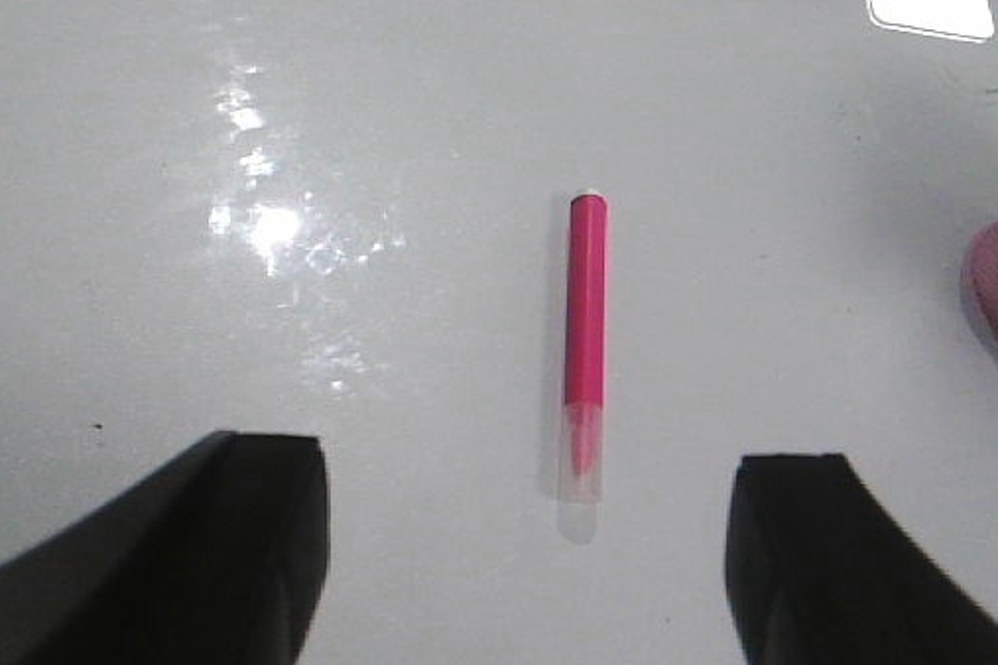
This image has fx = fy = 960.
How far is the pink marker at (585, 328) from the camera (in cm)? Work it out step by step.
Actual size ~ 12.6 cm
Endpoints: (579, 501), (590, 192)
Size in the image = sqrt((590 - 579)**2 + (501 - 192)**2) = 309 px
Distance from the camera = focal length * actual size / size in the image = 960 * 12.6 / 309 = 39.1 cm
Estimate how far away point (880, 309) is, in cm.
42.7
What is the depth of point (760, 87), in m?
0.470
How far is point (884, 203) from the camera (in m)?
0.455
